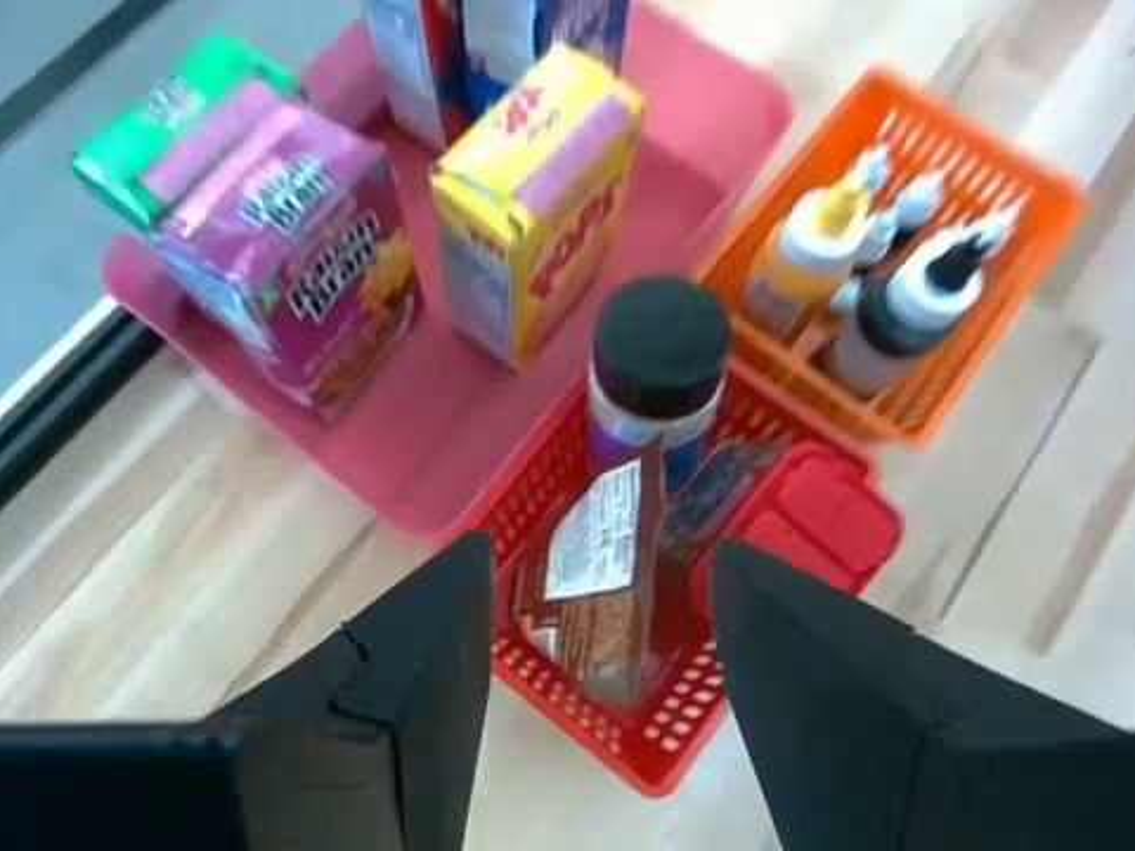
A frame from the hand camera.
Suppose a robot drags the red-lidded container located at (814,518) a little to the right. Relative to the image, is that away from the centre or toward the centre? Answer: away from the centre
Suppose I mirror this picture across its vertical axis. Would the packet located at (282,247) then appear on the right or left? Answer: right
